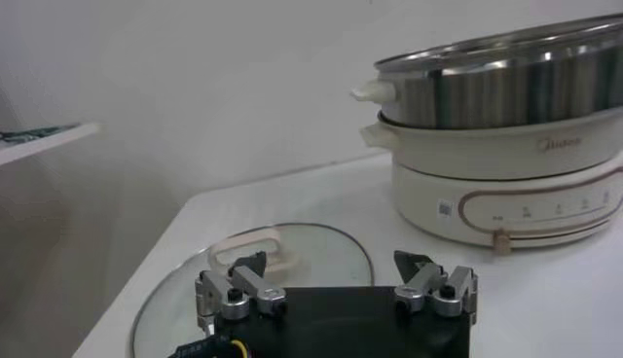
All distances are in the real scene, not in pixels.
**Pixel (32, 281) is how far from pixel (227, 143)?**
633 mm.

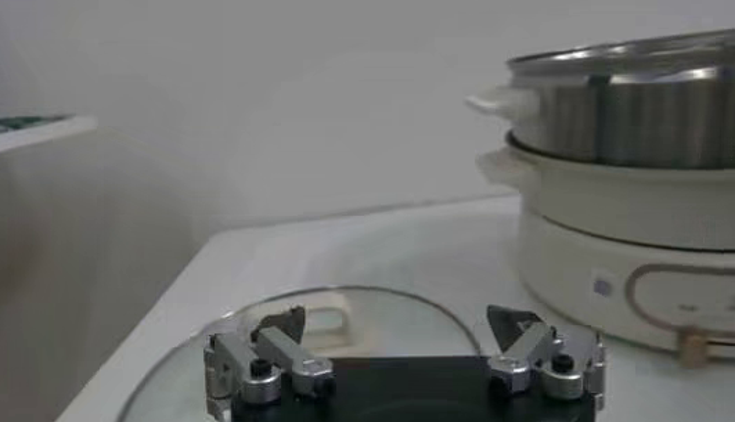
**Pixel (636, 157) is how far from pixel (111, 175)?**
724 mm.

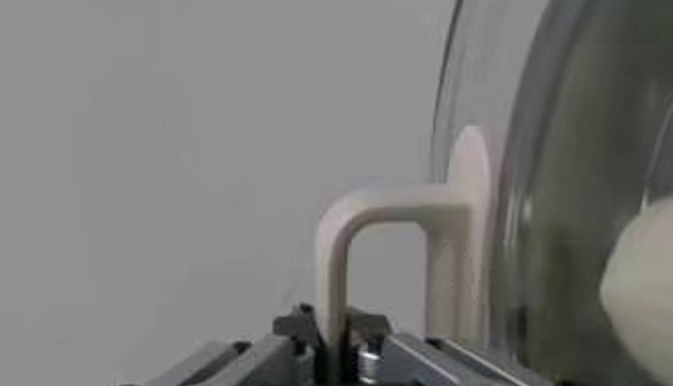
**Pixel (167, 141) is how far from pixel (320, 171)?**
116 mm.

